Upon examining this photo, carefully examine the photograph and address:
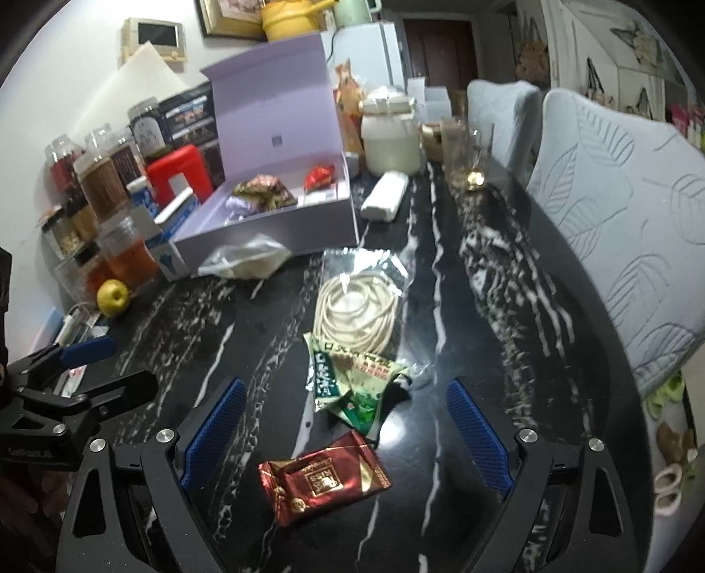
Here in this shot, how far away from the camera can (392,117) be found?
345 millimetres

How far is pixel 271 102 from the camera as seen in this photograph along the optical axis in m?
0.375

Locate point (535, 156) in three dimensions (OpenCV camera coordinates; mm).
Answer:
(419, -321, 432)

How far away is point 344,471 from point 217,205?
1.392 feet

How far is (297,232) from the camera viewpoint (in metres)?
0.284

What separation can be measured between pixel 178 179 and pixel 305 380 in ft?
1.195

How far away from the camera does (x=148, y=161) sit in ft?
1.032

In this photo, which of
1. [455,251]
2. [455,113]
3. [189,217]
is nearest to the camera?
[455,251]

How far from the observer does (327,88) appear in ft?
1.203

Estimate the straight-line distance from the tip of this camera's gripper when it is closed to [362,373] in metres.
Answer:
0.028

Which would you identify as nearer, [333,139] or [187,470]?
[187,470]

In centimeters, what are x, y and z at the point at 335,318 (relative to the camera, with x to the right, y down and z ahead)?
(-0.8, 1.3, 20.3)

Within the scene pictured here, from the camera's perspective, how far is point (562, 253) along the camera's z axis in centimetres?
23.8

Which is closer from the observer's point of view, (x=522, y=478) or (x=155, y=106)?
(x=522, y=478)

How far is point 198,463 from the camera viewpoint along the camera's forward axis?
65mm

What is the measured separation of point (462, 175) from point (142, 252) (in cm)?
48.7

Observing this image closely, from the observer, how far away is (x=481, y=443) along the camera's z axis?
7.7 centimetres

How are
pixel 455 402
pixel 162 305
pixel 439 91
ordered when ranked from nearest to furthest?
pixel 455 402 → pixel 162 305 → pixel 439 91

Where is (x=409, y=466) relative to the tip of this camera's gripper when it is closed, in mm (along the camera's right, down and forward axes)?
(35, 60, 5)

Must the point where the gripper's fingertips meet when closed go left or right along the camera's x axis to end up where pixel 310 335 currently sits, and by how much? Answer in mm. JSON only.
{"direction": "left", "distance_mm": 25}

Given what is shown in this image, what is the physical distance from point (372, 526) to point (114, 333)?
0.374 m

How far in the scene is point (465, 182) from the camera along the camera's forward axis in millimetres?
368

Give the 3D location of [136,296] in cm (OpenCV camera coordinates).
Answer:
(-31.5, -0.6, 31.7)

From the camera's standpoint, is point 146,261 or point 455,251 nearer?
point 455,251

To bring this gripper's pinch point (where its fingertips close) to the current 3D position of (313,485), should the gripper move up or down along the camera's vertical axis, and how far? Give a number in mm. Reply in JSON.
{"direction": "down", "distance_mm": 66}

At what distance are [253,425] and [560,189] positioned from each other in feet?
1.660

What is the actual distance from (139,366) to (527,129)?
76.5 centimetres
